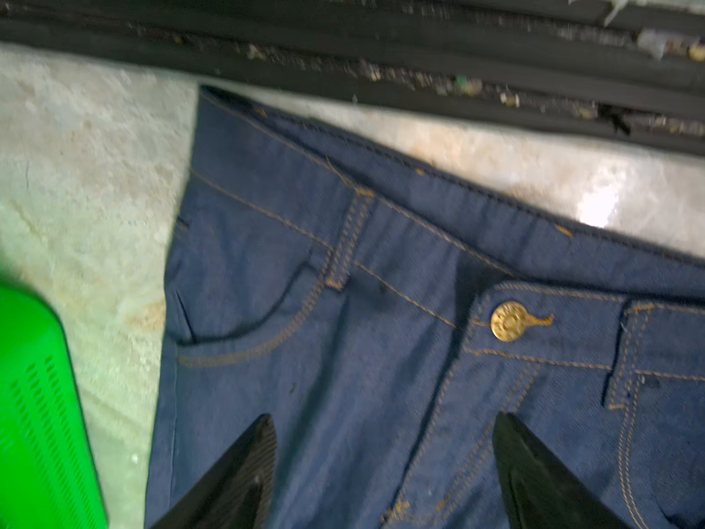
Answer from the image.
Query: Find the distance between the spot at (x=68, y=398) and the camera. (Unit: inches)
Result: Close to 11.0 in.
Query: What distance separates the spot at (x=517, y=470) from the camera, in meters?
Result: Looks like 0.066 m.
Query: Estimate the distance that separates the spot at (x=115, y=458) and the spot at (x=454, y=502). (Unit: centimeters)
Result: approx 32.4 cm
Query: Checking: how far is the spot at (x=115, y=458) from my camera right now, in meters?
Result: About 0.320 m from the camera.
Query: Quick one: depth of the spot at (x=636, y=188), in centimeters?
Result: Maybe 12.7 cm.
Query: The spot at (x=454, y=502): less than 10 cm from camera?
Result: nope
